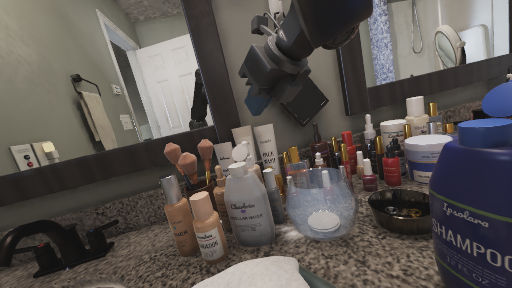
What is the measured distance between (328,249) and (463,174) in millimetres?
219

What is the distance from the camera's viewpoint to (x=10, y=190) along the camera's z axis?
0.48m

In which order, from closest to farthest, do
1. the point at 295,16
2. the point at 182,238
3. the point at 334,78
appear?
the point at 295,16 < the point at 182,238 < the point at 334,78

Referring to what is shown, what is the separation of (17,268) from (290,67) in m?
0.80

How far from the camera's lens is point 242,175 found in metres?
0.36

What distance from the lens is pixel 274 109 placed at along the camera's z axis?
602 mm

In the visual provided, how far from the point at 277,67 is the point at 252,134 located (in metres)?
0.34

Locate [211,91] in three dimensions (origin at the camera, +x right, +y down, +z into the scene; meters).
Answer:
(-0.119, -0.141, 0.537)

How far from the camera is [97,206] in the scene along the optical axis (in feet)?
1.75

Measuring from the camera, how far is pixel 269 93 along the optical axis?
0.32m

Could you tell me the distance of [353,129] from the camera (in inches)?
25.97

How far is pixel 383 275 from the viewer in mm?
267

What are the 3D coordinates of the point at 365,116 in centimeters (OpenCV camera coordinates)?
(33.4, -8.4, 61.2)

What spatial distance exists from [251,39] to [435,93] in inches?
24.97

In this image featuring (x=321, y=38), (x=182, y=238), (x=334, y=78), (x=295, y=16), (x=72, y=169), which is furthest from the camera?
(x=334, y=78)

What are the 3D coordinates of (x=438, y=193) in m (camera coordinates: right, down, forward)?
(0.191, 0.052, 0.210)

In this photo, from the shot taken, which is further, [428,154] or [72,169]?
[72,169]

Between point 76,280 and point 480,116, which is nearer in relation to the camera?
point 76,280

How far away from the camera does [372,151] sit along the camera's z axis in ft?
1.78

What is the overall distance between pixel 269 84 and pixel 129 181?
1.609ft

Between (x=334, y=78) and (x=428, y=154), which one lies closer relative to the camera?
(x=428, y=154)

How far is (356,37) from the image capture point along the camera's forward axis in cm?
59.2

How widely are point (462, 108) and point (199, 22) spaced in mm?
908
